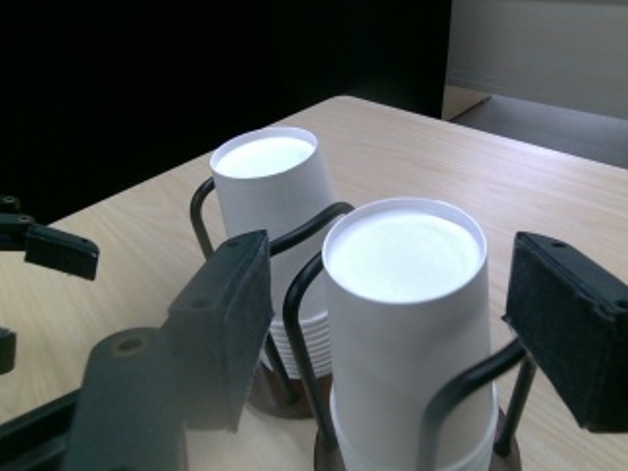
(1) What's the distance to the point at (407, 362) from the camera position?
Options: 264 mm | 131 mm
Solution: 131 mm
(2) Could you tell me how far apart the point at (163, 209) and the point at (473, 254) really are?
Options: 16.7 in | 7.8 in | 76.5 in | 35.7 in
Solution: 16.7 in
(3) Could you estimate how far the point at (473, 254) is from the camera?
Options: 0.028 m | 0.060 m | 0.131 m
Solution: 0.131 m
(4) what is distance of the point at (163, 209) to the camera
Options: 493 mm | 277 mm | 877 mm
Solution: 493 mm
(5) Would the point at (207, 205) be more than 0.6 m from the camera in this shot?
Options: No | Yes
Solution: No
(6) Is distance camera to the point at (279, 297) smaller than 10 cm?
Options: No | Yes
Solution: No
